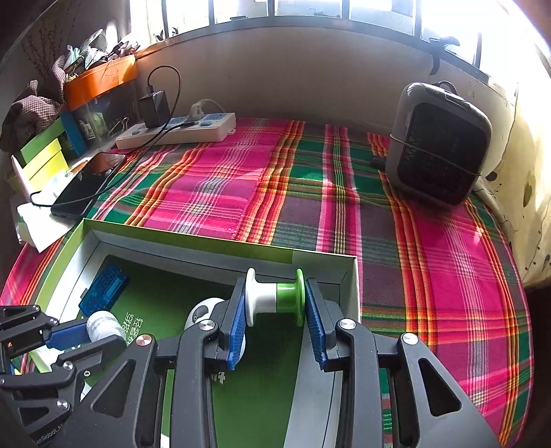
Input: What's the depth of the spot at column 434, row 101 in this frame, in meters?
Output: It's roughly 0.129 meters from the lens.
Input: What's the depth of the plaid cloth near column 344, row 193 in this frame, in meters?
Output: It's roughly 0.210 meters from the lens.
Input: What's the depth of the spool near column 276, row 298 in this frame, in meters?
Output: It's roughly 0.105 meters from the lens.
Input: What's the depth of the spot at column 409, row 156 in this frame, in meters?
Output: It's roughly 0.179 meters from the lens.
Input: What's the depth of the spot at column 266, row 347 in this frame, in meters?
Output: It's roughly 0.115 meters from the lens.
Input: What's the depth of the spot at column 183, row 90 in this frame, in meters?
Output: It's roughly 0.391 meters from the lens.
